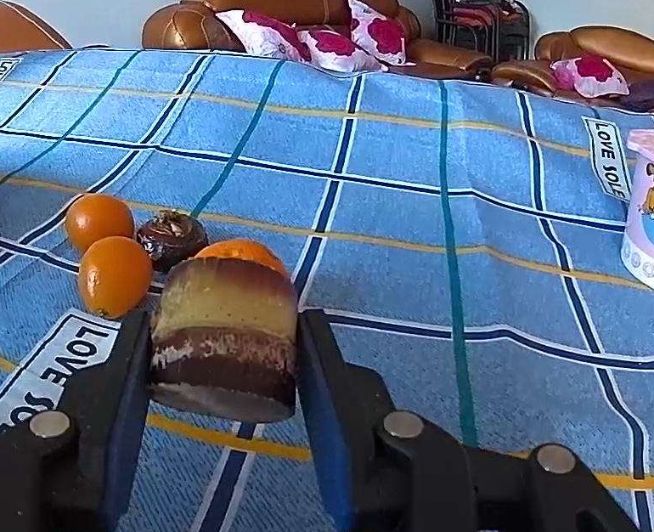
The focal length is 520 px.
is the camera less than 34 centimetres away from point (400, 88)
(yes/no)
no
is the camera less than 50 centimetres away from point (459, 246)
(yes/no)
yes
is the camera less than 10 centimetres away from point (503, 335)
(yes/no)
no
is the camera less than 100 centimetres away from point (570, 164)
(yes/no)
yes
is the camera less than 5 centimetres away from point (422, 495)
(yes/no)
no
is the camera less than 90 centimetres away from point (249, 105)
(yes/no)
yes
